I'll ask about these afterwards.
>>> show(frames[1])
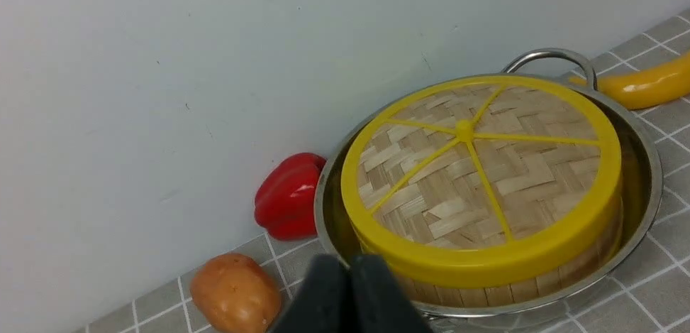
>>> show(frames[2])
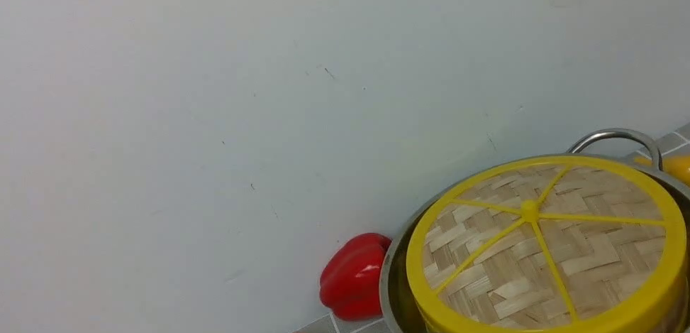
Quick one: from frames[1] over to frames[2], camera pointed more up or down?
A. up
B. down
A. up
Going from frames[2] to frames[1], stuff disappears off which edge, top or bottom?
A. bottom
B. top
B. top
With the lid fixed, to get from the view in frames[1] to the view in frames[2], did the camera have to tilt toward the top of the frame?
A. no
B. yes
B. yes
